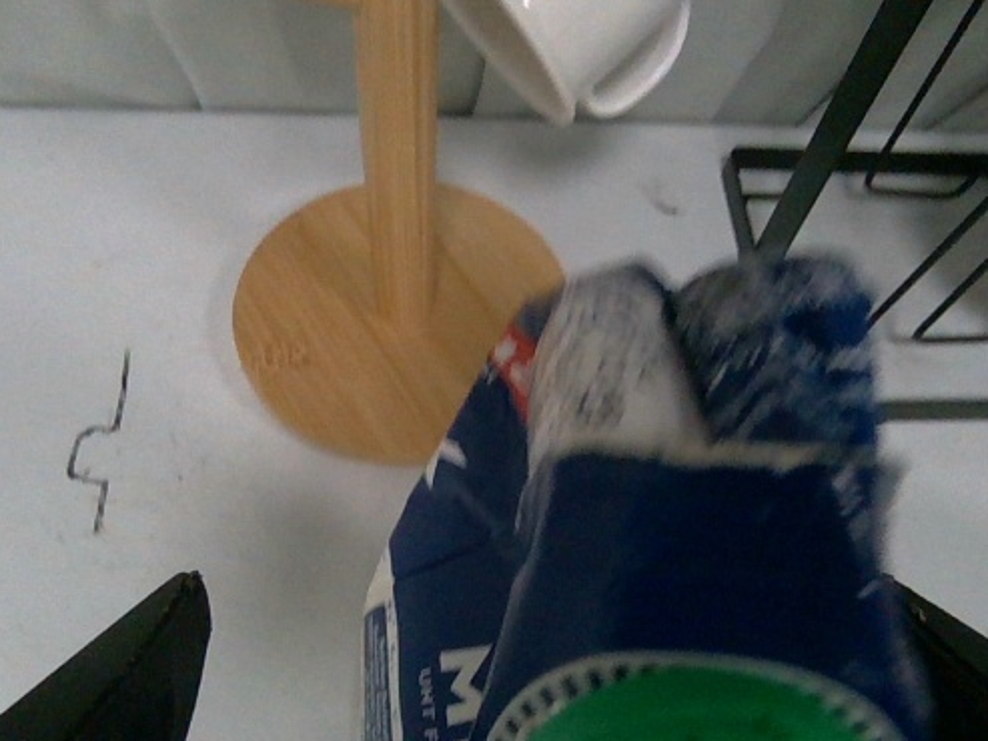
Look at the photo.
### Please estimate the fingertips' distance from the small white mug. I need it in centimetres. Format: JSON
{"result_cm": 14.2}

